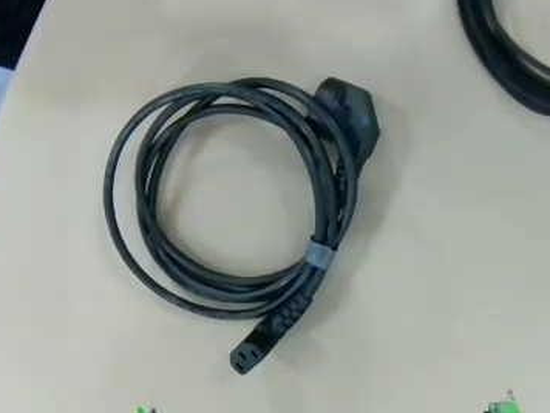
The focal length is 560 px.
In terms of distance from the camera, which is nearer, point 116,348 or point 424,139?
point 424,139

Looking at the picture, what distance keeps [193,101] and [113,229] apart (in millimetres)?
99

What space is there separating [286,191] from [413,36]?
0.126 meters

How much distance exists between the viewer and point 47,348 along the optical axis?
39.5 cm

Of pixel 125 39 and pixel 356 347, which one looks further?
pixel 125 39

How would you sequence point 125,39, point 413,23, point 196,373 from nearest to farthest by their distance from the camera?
point 413,23
point 196,373
point 125,39

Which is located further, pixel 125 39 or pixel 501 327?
pixel 125 39

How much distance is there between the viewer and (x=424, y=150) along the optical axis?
12.94 inches

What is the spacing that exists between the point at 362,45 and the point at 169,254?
0.592ft

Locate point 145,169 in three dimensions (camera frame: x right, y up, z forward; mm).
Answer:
(-86, 26, 367)

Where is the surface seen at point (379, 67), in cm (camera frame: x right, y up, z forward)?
(6.3, 8.7, 33.8)

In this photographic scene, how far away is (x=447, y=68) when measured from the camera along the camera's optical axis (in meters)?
0.327

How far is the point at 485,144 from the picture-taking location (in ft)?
1.047

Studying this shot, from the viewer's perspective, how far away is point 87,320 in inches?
15.17

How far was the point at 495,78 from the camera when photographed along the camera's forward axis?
0.313 metres

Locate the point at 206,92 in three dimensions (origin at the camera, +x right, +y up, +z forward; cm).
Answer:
(-4.2, 6.9, 33.2)

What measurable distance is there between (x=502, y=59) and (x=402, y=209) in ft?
0.362

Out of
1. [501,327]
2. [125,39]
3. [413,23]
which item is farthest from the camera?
[125,39]

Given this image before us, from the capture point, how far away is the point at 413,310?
32.6cm

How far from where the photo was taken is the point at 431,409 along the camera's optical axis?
0.320m

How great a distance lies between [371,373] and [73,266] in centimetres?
22.3

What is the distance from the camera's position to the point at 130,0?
38.7 centimetres
